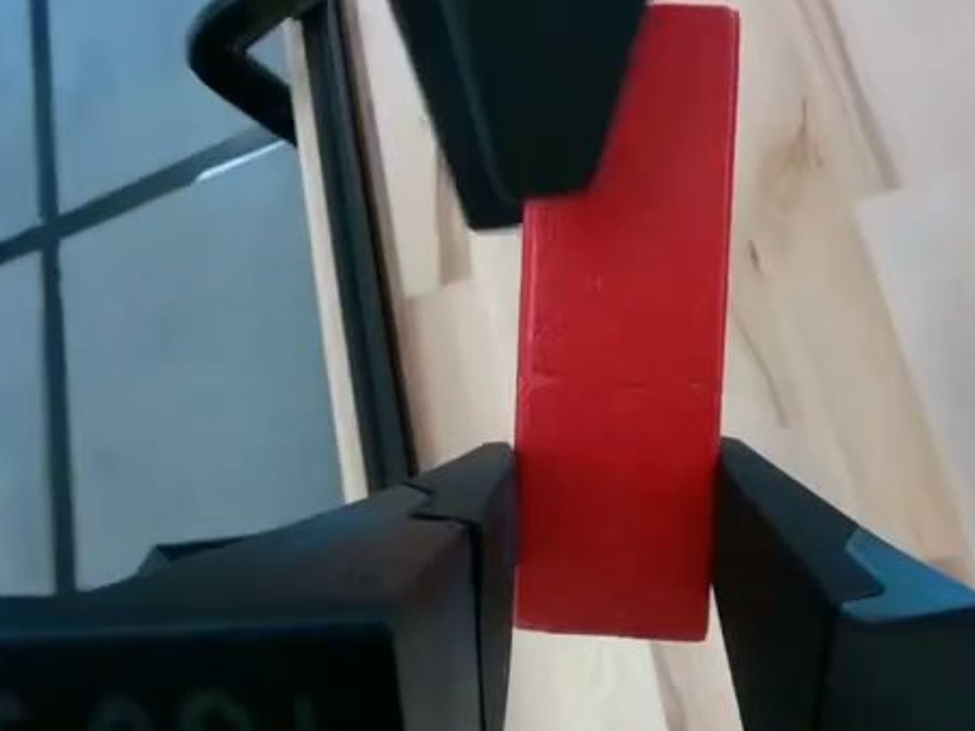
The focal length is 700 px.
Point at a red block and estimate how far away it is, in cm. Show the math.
Position in the image: (626, 243)
Edge pixels: (520, 314), (724, 324)
Size in the image = sqrt((724 - 520)^2 + (324 - 314)^2) = 204 px
Real size ≈ 2.9 cm
Depth = focal length * real size / size in the image = 700 * 2.9 / 204 = 10.0 cm
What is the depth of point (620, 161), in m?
0.10
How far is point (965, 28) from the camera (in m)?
0.29
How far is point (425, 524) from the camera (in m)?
0.07
